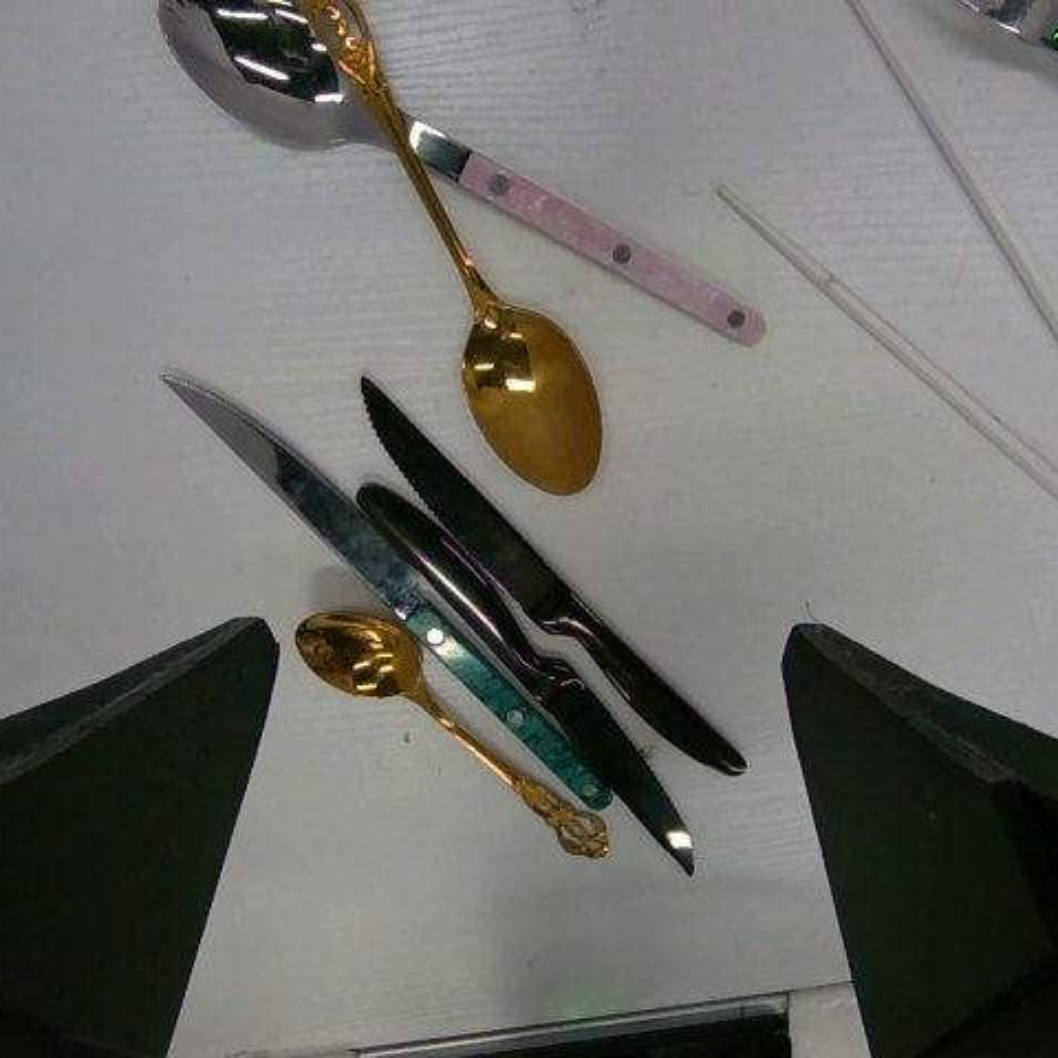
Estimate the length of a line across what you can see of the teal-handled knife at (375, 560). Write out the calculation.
True span: about 22.1 cm
Edges: (204, 388), (611, 798)
Apparent span = sqrt((611 - 204)^2 + (798 - 388)^2) = 578 px
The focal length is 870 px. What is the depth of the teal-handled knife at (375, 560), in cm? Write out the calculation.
Distance from the camera = focal length * true span / apparent span = 870 * 22.1 / 578 = 33.3 cm
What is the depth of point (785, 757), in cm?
36.2
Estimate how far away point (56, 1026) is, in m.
0.087
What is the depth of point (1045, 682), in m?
0.360
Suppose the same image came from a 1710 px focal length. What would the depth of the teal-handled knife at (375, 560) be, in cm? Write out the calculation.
Distance from the camera = focal length * true span / apparent span = 1710 * 22.1 / 578 = 65.4 cm
